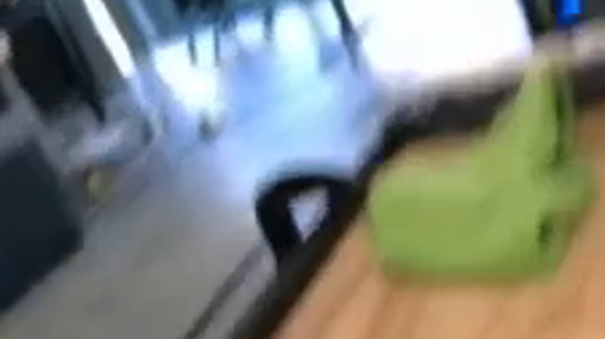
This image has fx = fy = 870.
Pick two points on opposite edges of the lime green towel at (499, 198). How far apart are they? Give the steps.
True span ≈ 16.6 cm
Edges: (389, 271), (573, 150)
Apparent span = √((573 − 389)² + (271 − 150)²) = 220 px
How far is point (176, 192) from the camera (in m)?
3.926
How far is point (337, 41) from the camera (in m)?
4.753
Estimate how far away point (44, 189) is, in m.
3.630
